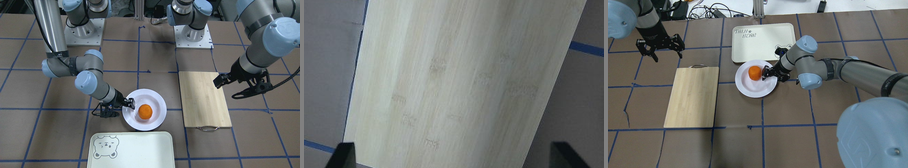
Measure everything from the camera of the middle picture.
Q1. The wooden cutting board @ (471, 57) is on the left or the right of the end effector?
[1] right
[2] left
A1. [1] right

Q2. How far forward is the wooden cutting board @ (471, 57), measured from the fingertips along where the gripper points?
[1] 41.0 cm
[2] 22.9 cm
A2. [2] 22.9 cm

